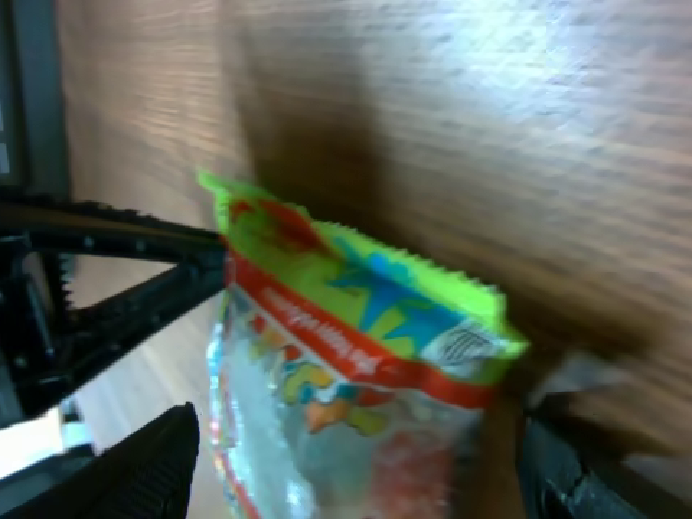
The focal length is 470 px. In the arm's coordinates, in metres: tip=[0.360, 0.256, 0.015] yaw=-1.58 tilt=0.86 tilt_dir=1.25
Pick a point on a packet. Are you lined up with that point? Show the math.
Packet: at (364, 348)
Where the gripper would land, going straight down: (381, 417)
Offset right in the picture ≈ -0.008 m
Offset up in the picture ≈ 0.012 m
Picture right, in the arm's axes = (cos(yaw), sin(yaw)) = (cos(-1.58), sin(-1.58)) = (-0.009, -1.000)
Picture up, in the arm's axes = (-sin(yaw), cos(yaw)) = (1.000, -0.009)
Move = offset right · picture right + offset up · picture up = -0.008 · (-0.009, -1.000) + 0.012 · (1.000, -0.009) = (0.012, 0.008) m
New position = tip + move = (0.360, 0.256) + (0.012, 0.008) = (0.372, 0.264) m
Distance to move = √(0.012² + 0.008²) = 0.014 m
Lined up (within 0.02 m)? 0.014 < 0.02, so yes
